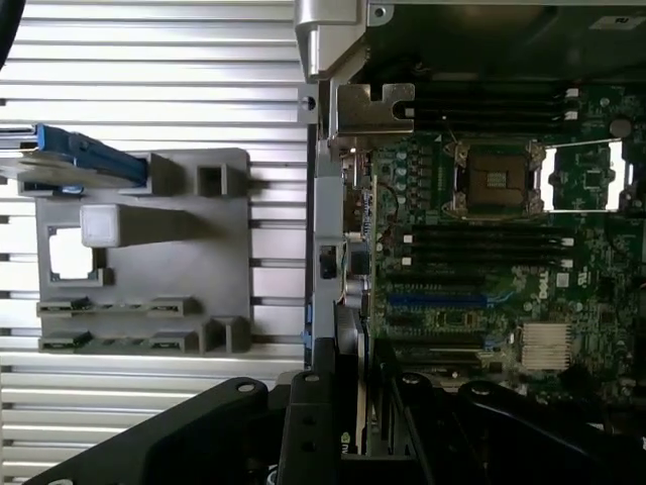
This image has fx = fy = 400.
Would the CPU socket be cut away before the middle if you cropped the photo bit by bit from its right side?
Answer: yes
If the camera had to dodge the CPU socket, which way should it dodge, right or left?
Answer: left
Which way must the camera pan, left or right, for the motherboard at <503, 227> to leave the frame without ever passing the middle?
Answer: left
